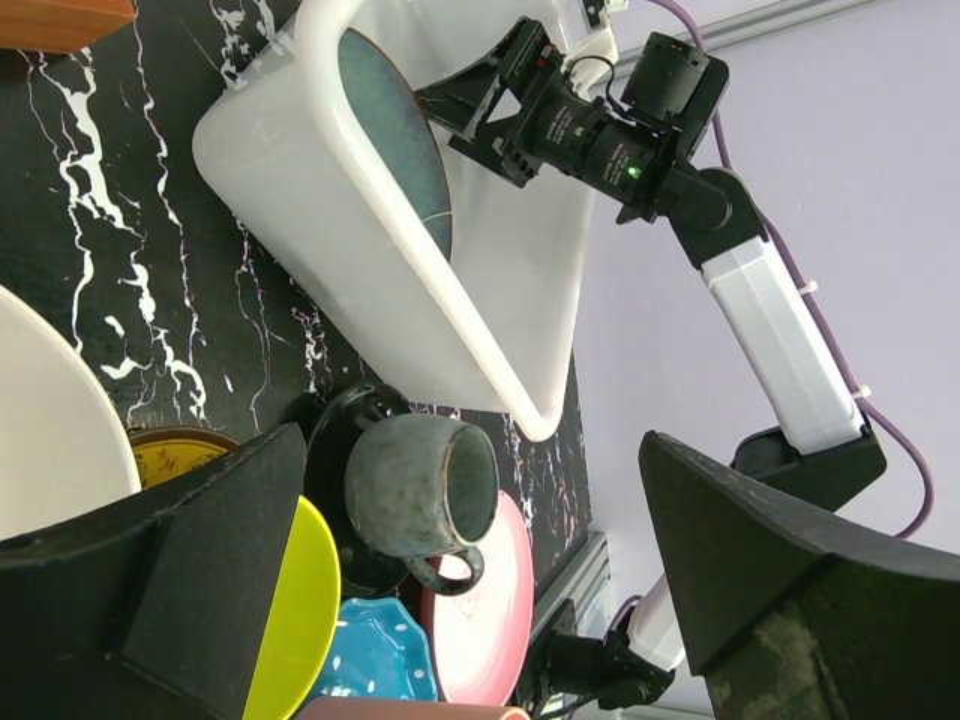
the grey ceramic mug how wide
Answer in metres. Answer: 0.104 meters.
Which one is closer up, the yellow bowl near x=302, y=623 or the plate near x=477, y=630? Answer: The yellow bowl.
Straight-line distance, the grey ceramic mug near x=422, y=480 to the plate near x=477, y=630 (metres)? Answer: 0.267 meters.
